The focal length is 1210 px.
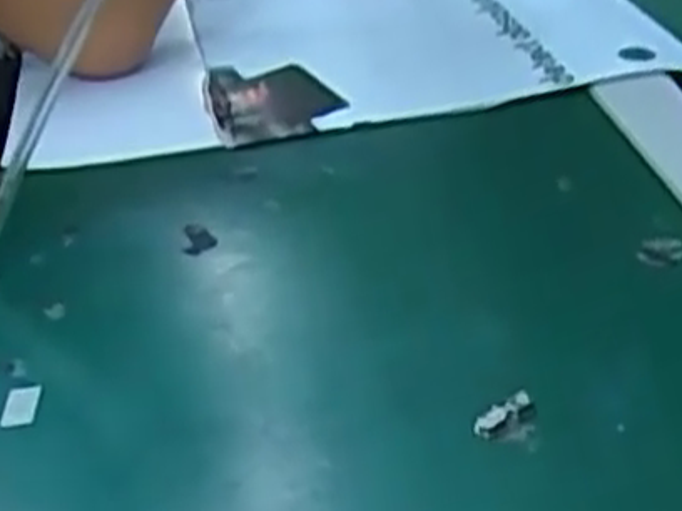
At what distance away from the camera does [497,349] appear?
1.418ft

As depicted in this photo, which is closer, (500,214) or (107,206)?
(500,214)

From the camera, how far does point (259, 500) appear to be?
381 mm

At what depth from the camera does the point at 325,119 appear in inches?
23.82

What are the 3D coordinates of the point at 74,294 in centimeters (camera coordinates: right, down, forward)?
(-11.0, 1.6, 50.2)

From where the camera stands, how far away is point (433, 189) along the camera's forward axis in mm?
535

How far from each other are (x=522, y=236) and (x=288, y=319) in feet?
0.343

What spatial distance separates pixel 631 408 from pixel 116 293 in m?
0.217

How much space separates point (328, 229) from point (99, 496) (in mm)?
166

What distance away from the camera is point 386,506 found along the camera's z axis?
377 mm

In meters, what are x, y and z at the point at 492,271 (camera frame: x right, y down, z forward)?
(0.059, 0.006, 0.474)

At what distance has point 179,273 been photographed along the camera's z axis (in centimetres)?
51.0

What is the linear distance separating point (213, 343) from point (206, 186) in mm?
135

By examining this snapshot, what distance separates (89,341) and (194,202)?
0.111 meters

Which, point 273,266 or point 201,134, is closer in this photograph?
point 273,266

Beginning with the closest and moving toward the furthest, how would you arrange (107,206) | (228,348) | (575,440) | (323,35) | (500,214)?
(575,440), (228,348), (500,214), (107,206), (323,35)

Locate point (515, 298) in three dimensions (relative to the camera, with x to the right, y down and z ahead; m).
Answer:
(0.066, 0.016, 0.460)

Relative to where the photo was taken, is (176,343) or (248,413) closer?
(248,413)

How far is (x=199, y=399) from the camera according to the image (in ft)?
1.432

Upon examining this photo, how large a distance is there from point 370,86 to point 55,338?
335 mm

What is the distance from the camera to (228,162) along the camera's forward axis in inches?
23.67

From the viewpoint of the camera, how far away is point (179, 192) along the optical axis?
1.896 feet

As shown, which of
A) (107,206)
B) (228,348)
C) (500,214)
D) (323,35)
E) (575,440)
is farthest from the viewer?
(323,35)
